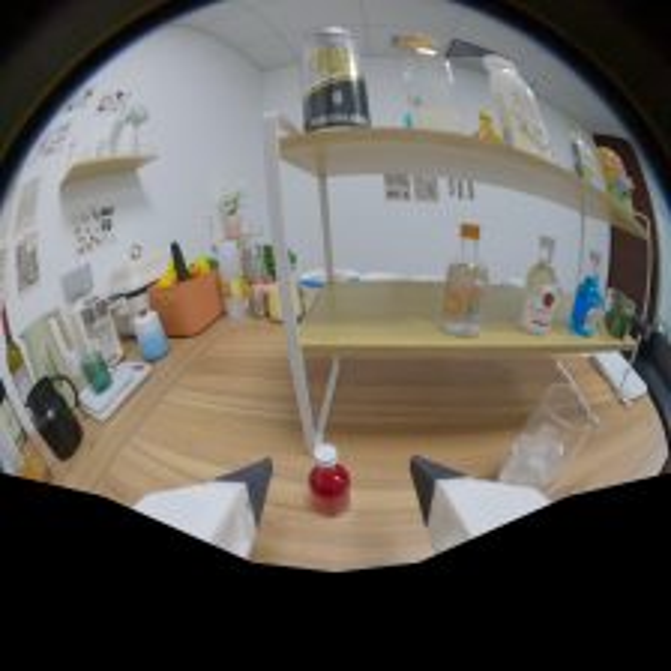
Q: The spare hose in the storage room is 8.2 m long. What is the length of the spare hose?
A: 8.2 m
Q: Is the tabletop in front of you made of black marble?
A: No, the tabletop has a light brown wood-grain look.
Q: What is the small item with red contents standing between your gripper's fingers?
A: It is a small bottle of red liquid.
Q: Measure the straight-line distance from the wooden table at column 211, row 405 to the orange cap at column 471, row 232.
A: 42.5 cm.
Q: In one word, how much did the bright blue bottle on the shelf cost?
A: Unknown
Q: Need depth of the orange pot at column 187, row 304 from the camera.
A: 57.1 cm.
Q: Need depth of the orange cap at column 471, row 232 from the camera.
A: 18.2 cm.
Q: what is distance of the wooden table at column 211, row 405 to the camera
A: 38.5 cm.
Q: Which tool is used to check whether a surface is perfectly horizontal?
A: A spirit level
